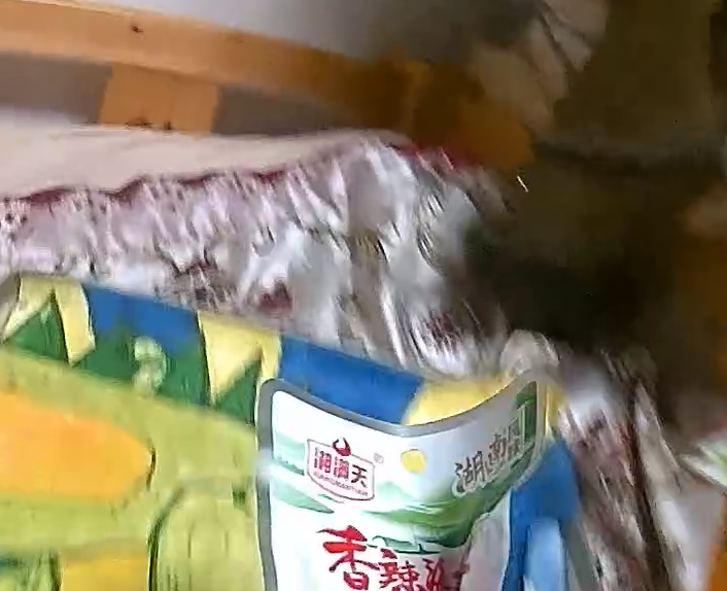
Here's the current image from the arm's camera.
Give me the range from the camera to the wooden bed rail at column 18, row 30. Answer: 66.1cm.
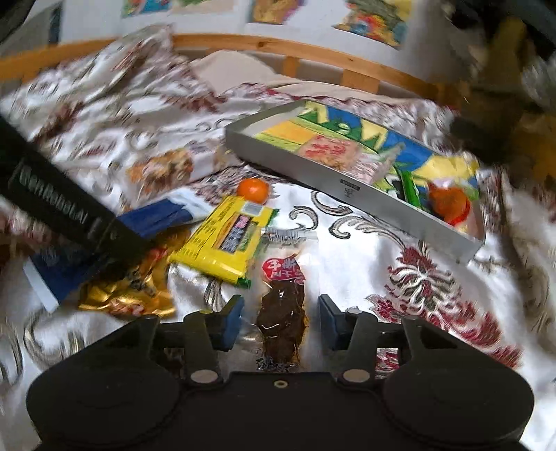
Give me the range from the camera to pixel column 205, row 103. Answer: 46.1cm.
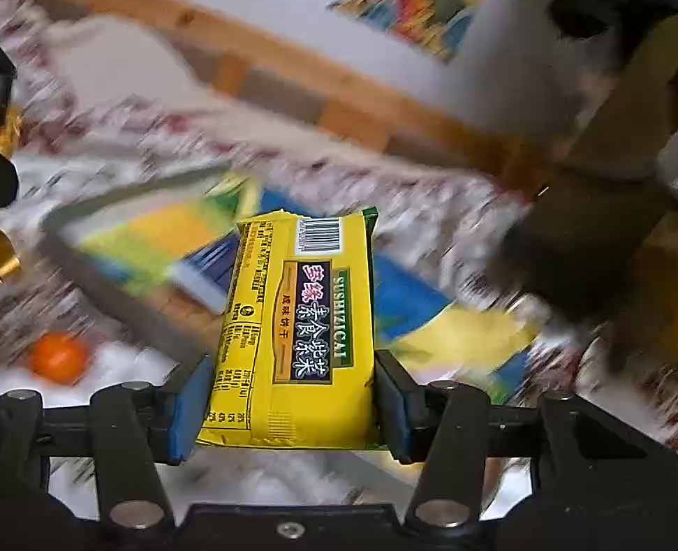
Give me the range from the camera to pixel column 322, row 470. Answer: 29.2cm.
